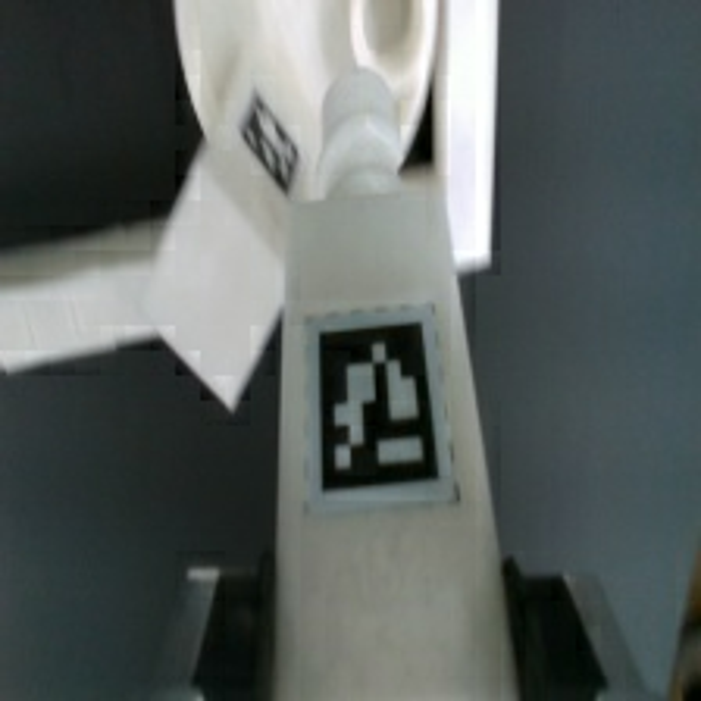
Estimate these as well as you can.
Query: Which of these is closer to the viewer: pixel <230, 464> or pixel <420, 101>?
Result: pixel <420, 101>
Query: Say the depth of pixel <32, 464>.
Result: 26.8 centimetres
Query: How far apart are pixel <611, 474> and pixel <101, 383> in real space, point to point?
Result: 29.2 centimetres
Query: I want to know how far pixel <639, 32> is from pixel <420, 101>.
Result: 11.1 centimetres
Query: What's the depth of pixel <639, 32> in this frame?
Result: 23.0 centimetres
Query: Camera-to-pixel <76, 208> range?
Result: 23.2 centimetres
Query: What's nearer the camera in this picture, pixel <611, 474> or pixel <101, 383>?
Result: pixel <101, 383>
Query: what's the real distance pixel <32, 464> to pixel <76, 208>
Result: 9.2 centimetres
